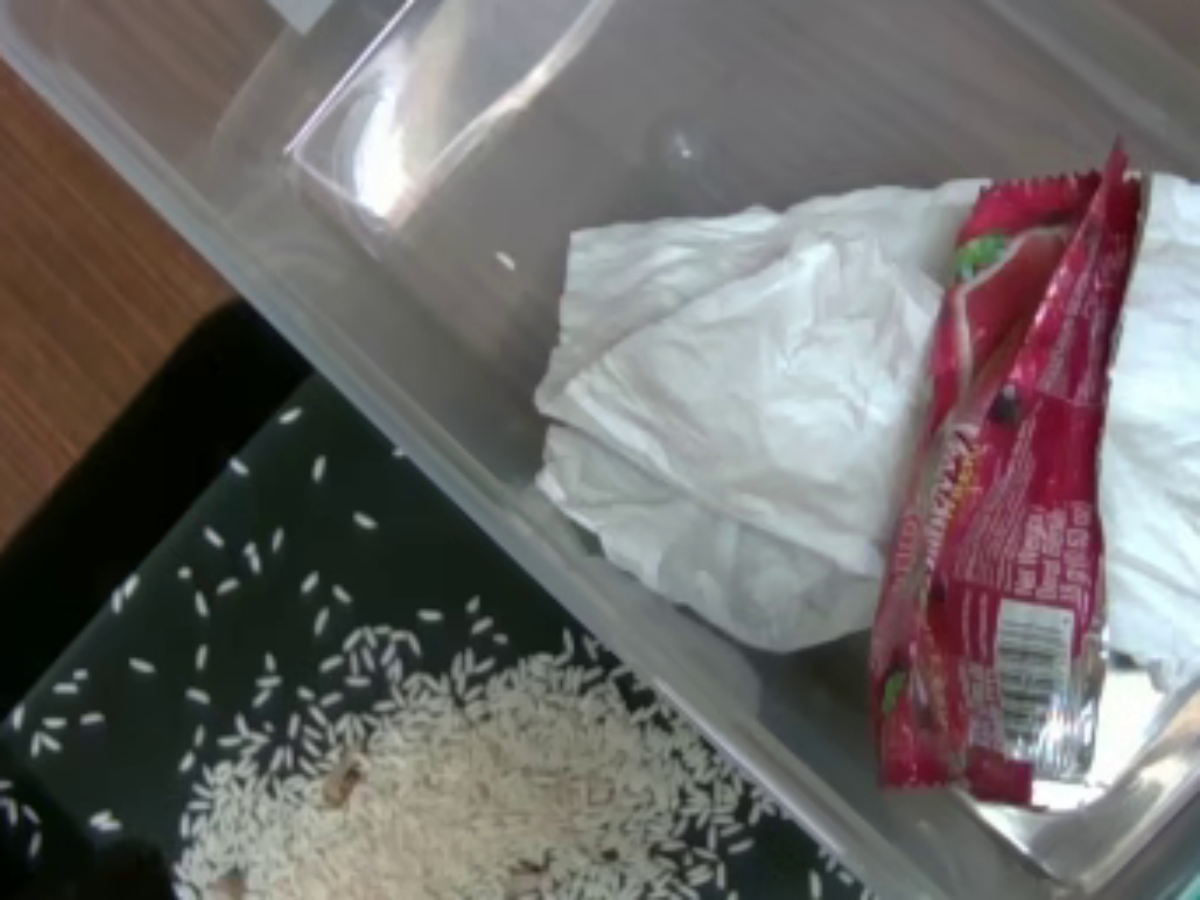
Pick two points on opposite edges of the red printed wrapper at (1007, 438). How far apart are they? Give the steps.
Physical size ≈ 12.8 cm
Opposite edges: (973, 791), (1033, 185)
Apparent size = √((1033 - 973)² + (791 - 185)²) = 609 px
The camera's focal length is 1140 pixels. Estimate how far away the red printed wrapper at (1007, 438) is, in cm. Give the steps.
Depth = focal length · physical size / apparent size = 1140 · 12.8 / 609 = 24.0 cm
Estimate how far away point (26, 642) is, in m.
0.30
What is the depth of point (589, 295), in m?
0.28
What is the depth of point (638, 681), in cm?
29.7
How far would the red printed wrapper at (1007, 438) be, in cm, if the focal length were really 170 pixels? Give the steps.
Depth = focal length · physical size / apparent size = 170 · 12.8 / 609 = 3.6 cm
